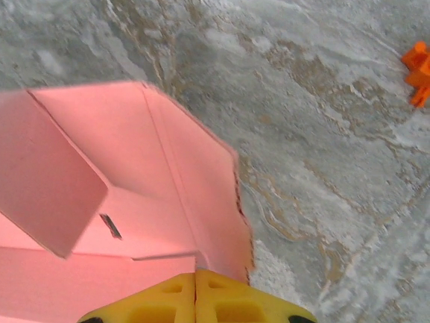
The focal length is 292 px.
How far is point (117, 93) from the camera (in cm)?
8.2
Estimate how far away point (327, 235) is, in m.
0.220
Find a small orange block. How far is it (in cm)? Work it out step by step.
Location: (416, 71)
Opposite edges: (415, 43), (415, 107)
Span in the image = 107 - 43 = 64 px
Actual span ~ 4.6 cm
Distance from the camera = focal length * actual span / span in the image = 292 * 4.6 / 64 = 21.0 cm
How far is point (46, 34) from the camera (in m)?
0.265
